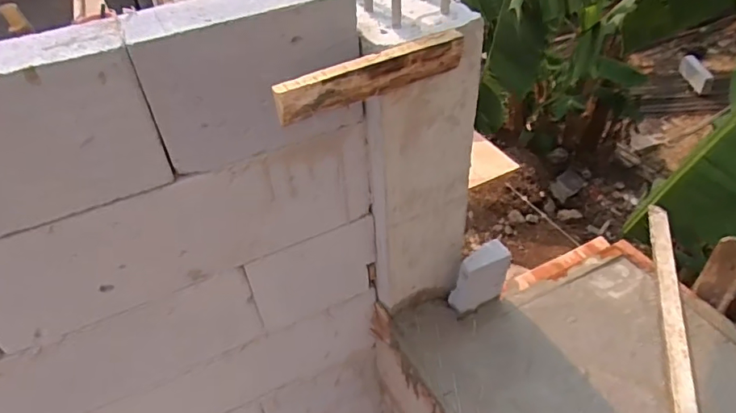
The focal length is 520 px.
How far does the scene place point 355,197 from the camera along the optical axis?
35.29 inches

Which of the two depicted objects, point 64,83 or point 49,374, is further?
point 49,374

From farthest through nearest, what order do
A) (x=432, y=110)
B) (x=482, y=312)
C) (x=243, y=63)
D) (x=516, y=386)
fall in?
(x=482, y=312)
(x=516, y=386)
(x=432, y=110)
(x=243, y=63)

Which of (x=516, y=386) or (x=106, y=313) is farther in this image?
(x=516, y=386)

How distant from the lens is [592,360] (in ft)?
3.222

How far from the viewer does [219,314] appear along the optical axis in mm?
911

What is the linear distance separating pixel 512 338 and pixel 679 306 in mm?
342

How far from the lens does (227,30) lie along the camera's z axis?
63.6 centimetres

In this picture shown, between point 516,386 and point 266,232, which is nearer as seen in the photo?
point 266,232

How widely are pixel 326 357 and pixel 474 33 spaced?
0.747 meters

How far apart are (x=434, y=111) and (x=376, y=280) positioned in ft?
1.375

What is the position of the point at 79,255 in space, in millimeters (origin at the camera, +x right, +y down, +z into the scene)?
(-397, 67, 716)

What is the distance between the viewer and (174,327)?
87.7cm

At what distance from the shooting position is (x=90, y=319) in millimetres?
791

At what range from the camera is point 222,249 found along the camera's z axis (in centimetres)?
83.4

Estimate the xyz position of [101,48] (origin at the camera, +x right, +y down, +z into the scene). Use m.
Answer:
(-0.303, -0.179, 0.591)

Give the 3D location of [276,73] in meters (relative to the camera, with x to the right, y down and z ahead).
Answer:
(-0.122, -0.178, 0.694)

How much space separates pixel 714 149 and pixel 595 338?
1055 mm

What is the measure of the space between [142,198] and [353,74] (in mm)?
336

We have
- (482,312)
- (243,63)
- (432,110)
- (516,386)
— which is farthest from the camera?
(482,312)

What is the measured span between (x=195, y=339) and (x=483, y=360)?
0.530 metres

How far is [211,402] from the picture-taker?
1.037 metres

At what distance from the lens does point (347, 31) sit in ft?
2.292
